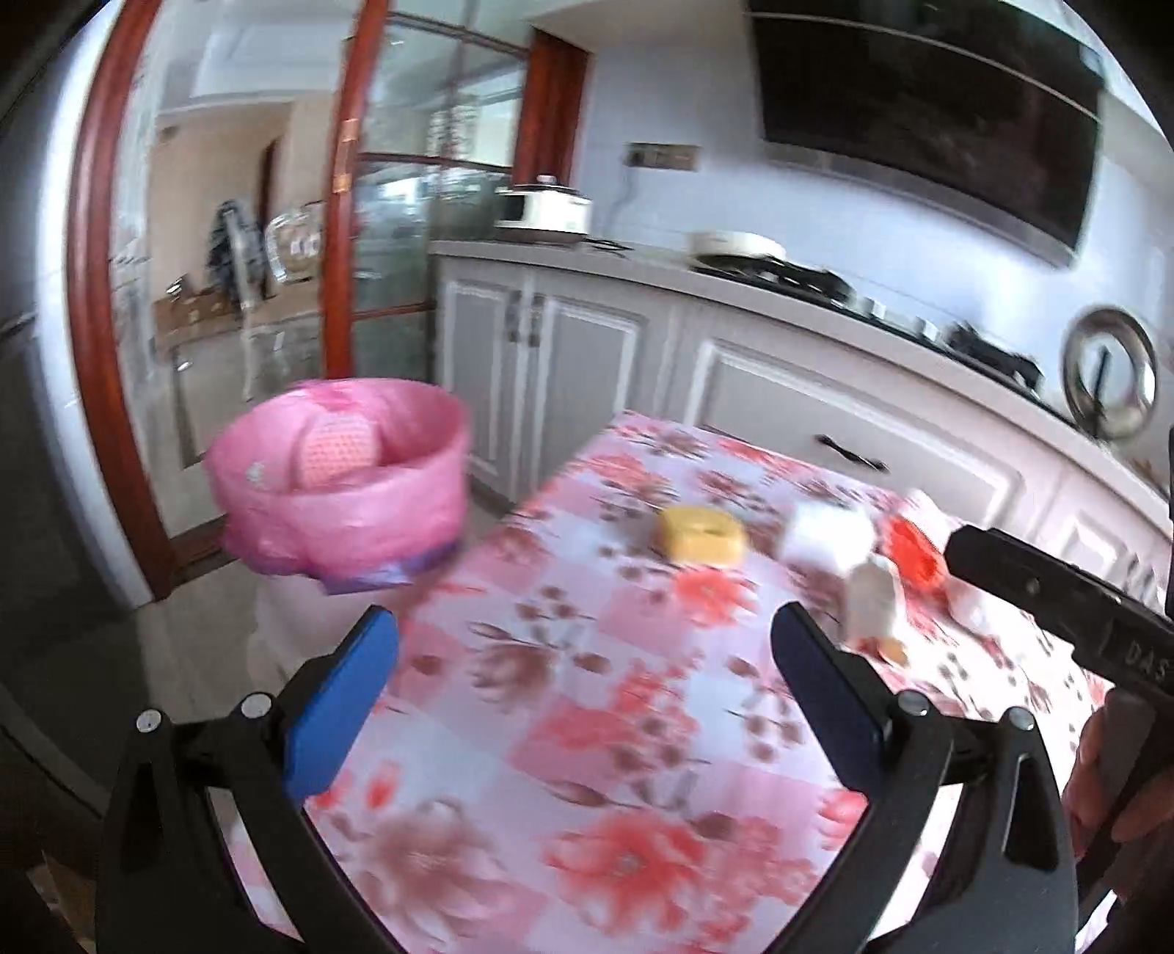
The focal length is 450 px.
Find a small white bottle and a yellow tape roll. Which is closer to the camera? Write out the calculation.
Small white bottle: at (870, 606), depth ≈ 28.5 cm
Yellow tape roll: at (701, 534), depth ≈ 34.3 cm
Comparison: 28.5 < 34.3
Closer: small white bottle
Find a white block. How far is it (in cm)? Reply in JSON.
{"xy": [826, 536], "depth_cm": 34.8}
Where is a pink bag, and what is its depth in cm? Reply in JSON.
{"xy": [345, 485], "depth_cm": 26.0}
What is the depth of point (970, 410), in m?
0.49
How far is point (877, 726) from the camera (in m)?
0.06
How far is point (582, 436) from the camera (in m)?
1.02
